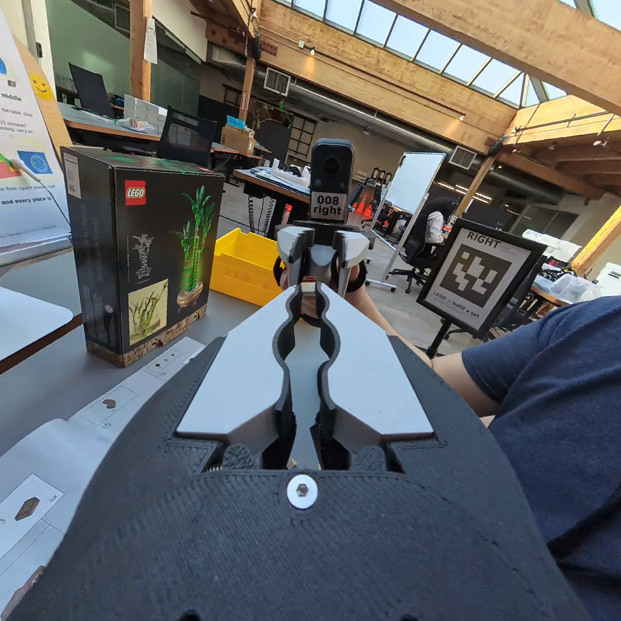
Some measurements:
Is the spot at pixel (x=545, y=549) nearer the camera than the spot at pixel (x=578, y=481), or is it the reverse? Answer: The spot at pixel (x=545, y=549).
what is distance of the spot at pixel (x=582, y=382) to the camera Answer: Approximately 0.279 m.
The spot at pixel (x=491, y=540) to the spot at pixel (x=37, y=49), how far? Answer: Approximately 6.024 m.
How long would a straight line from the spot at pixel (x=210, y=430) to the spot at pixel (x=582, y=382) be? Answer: Approximately 0.384 m.
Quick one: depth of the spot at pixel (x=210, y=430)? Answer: Approximately 0.065 m.
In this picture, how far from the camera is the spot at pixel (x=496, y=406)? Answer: Approximately 0.374 m.
